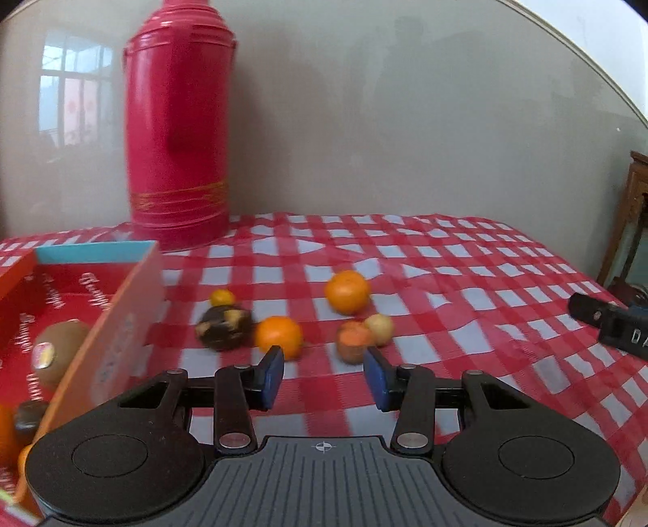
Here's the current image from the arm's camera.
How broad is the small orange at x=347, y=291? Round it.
4 cm

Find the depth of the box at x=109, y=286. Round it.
25 cm

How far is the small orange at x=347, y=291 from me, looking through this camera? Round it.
25 cm

